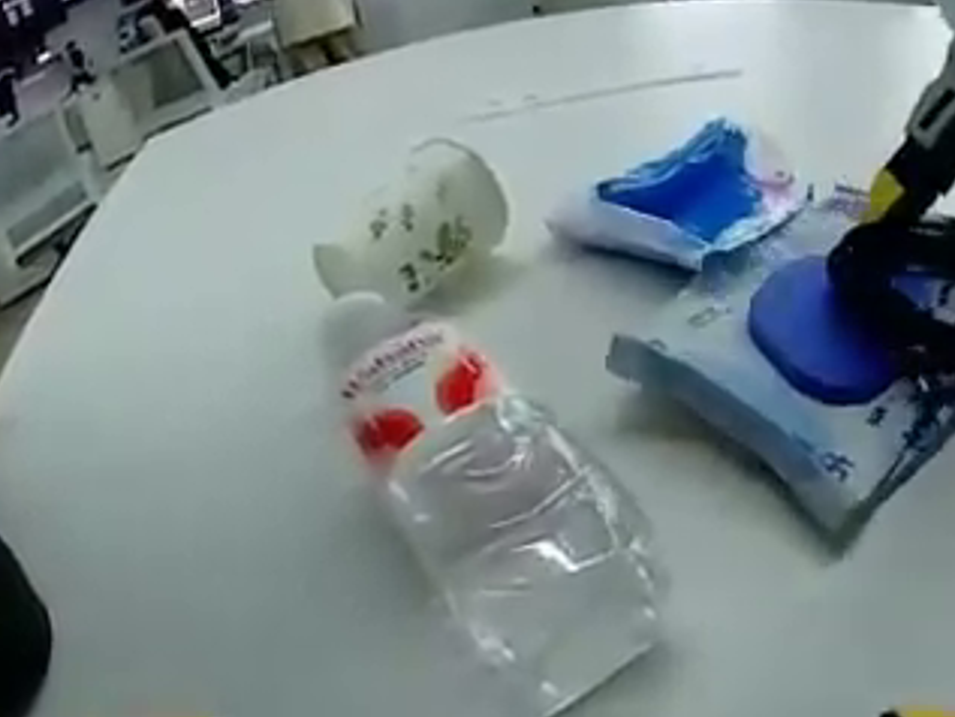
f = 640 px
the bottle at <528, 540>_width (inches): 2
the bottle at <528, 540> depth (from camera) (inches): 6
